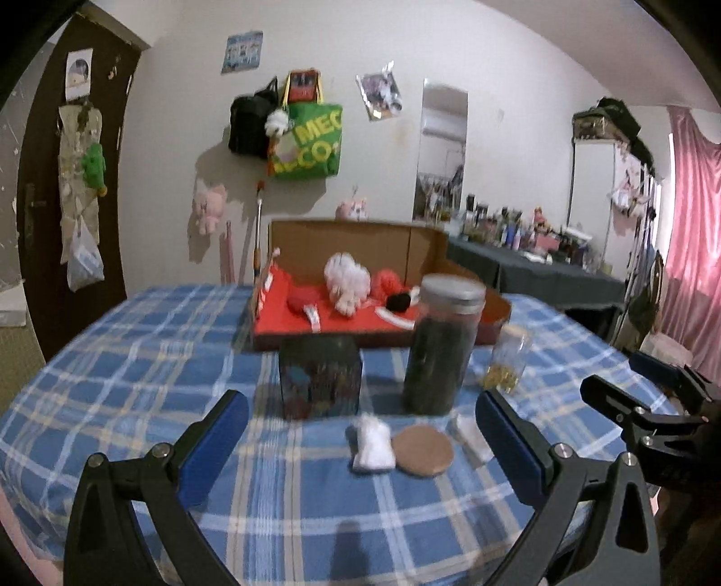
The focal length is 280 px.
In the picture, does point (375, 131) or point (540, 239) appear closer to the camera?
point (375, 131)

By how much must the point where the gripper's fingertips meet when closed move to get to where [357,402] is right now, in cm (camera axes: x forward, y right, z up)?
(11.2, -0.3, -4.6)

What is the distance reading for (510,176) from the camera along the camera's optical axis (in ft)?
4.738

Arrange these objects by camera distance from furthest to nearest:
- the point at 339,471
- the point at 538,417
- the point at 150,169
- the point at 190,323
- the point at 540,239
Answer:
the point at 540,239 > the point at 150,169 > the point at 190,323 > the point at 538,417 > the point at 339,471

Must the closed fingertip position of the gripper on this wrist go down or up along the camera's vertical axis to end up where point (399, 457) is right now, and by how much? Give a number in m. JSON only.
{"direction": "down", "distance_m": 0.080}

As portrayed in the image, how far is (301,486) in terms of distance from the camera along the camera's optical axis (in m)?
0.171

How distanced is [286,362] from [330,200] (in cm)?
129.9

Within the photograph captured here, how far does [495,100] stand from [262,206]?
62.25 inches

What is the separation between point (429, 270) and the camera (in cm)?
59.7

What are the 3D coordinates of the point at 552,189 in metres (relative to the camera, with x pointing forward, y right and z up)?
(1.520, 1.402, 0.901)

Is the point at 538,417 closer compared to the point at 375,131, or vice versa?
the point at 538,417

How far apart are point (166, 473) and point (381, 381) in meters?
0.259

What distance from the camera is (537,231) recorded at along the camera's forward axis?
1445 millimetres

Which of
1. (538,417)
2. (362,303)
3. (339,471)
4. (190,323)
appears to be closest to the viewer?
(339,471)

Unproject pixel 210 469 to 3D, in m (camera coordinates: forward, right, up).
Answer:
(0.071, -0.050, -0.052)

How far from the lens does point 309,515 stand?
0.488 ft

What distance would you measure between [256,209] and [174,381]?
1.247 metres

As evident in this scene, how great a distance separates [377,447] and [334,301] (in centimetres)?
30.4

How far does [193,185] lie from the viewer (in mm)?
1156

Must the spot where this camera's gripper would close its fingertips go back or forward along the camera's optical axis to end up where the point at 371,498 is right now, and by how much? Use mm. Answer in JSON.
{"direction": "forward", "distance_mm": 36}

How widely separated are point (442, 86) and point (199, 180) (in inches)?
57.47

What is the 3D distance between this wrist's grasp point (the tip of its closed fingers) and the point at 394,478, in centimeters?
11.0

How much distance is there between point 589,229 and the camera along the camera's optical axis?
141.6cm

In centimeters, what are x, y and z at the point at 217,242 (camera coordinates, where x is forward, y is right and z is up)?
(130.7, -77.1, 37.9)

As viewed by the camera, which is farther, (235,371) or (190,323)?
(190,323)

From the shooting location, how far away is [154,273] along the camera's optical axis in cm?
128.7

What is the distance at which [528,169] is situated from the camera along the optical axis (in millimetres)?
1438
